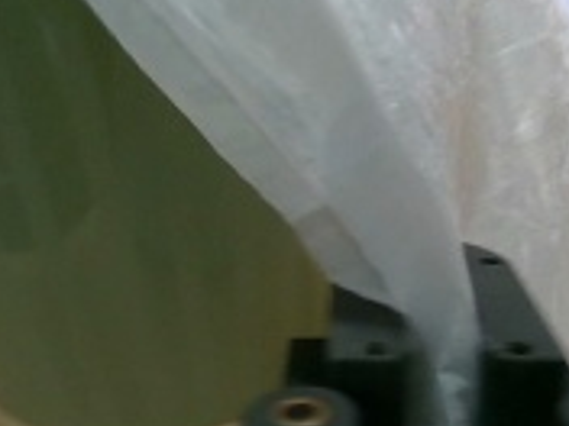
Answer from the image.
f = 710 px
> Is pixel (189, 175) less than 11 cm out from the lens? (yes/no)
no
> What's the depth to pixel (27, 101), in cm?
about 18.6 cm
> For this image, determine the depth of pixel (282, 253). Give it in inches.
about 9.1 in
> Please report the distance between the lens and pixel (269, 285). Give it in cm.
about 23.3 cm
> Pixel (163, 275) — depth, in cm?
about 21.6 cm
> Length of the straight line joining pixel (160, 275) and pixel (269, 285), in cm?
about 3.7 cm
